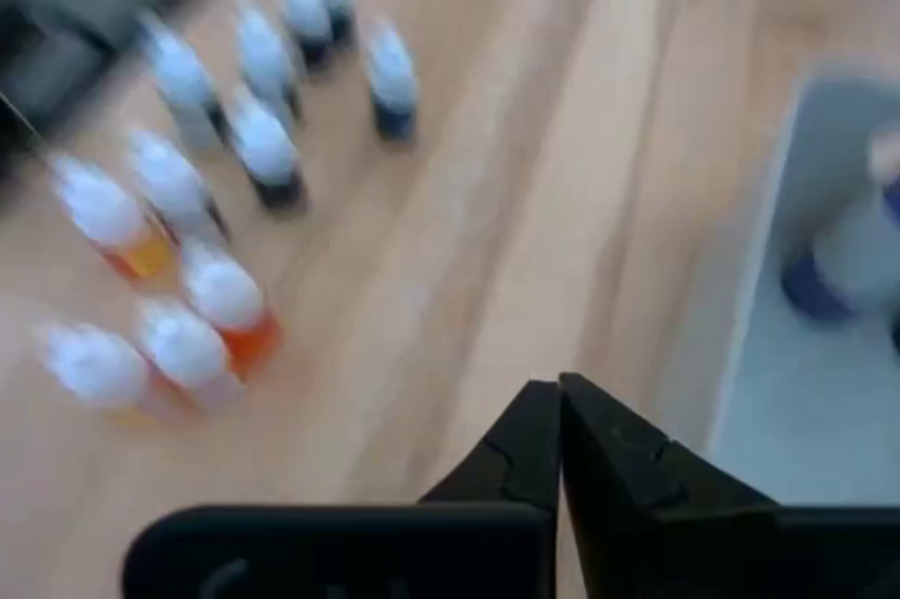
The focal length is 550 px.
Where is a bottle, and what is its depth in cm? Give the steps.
Location: (111, 220)
Edge pixels: (85, 236), (130, 196)
Size in the image = sqrt((130 - 85)^2 + (236 - 196)^2) = 60 px
Physical size ≈ 1.8 cm
Depth = focal length * physical size / size in the image = 550 * 1.8 / 60 = 16.5 cm
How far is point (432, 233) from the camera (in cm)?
22.0
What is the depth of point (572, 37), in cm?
29.0
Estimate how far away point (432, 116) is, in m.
0.249
